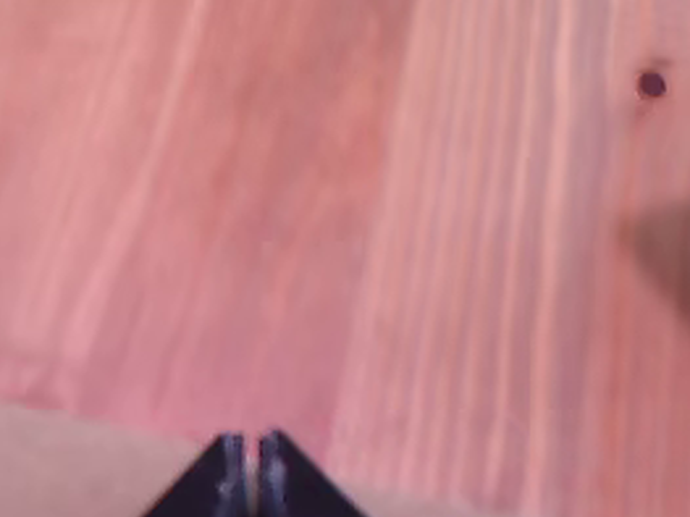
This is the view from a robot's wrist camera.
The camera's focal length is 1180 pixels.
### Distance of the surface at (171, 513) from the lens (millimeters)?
109 millimeters or so.

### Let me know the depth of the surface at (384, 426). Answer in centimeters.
It's roughly 22 centimeters from the lens.

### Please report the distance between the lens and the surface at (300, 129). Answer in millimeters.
The depth is 239 millimeters.

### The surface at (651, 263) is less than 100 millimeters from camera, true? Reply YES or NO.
NO

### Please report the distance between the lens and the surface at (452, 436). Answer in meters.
It's roughly 0.22 meters from the lens.

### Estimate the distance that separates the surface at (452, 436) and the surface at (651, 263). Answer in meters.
Just about 0.05 meters.

